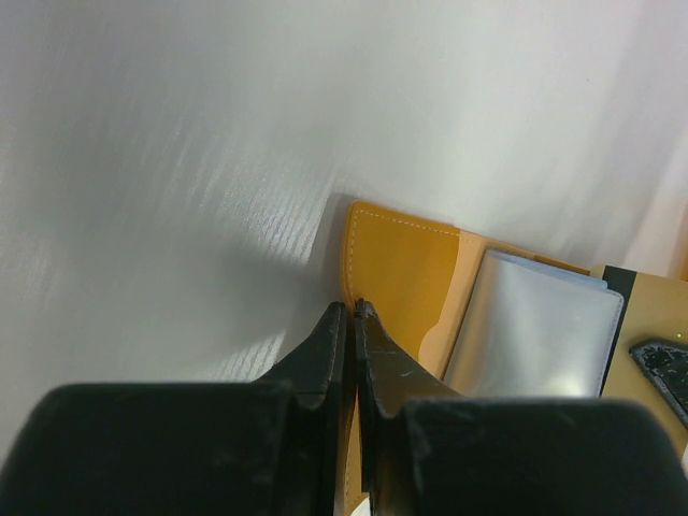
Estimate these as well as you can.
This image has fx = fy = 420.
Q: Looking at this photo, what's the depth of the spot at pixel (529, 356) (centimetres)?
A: About 18 cm.
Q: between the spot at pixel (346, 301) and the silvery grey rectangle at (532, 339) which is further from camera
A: It would be the silvery grey rectangle at (532, 339).
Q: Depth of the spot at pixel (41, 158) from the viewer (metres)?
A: Roughly 0.11 m.
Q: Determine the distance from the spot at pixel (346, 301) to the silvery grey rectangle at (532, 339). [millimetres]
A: About 91 mm apart.
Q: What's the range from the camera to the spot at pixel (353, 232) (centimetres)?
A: It's roughly 15 cm from the lens.
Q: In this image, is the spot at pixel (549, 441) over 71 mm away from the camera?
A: No.
